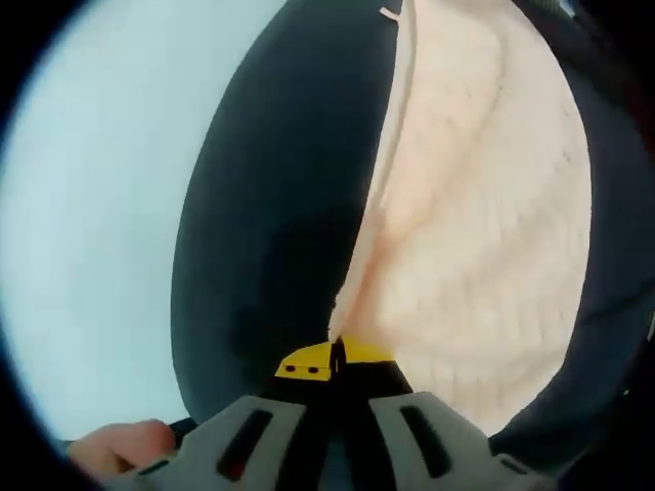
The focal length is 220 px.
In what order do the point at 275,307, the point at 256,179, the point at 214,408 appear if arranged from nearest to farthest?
the point at 275,307
the point at 256,179
the point at 214,408

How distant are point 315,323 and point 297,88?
23.9cm

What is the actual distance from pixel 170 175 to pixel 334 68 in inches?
11.60

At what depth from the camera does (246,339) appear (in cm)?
19.8

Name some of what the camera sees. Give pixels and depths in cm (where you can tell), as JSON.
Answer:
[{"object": "peach towel", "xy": [481, 224]}, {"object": "dark table", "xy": [275, 224], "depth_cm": 18.7}]

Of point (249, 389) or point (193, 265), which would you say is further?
point (193, 265)

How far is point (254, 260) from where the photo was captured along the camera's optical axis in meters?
0.20

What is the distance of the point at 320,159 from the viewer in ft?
0.55

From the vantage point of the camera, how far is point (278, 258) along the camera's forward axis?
0.596 feet

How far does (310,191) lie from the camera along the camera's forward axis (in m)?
0.17

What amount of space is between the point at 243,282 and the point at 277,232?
0.07 metres

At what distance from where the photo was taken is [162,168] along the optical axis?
0.827ft

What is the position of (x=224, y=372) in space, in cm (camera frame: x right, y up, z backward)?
(-14.0, -16.4, -22.0)

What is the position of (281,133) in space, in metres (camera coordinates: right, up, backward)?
(-0.052, 0.114, -0.195)

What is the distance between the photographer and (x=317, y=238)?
16.4 cm

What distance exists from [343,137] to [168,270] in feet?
1.17

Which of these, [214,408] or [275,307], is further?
[214,408]

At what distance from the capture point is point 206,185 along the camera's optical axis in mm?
261
